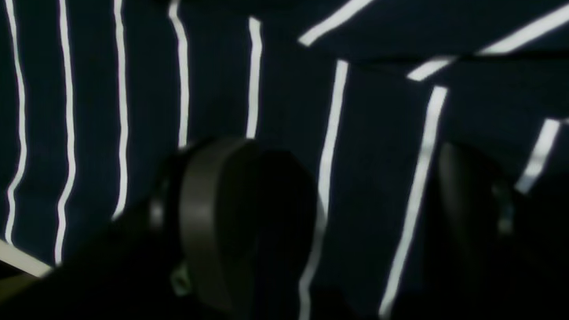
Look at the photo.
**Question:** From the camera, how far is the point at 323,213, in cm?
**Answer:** around 11.2 centimeters

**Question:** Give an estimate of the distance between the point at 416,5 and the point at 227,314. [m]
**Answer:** around 0.078 meters

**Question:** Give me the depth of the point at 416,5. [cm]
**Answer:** around 9.4 centimeters

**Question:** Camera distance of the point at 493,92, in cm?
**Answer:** around 8.9 centimeters

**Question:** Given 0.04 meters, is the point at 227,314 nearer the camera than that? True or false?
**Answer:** false

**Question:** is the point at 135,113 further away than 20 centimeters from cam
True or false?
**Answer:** false

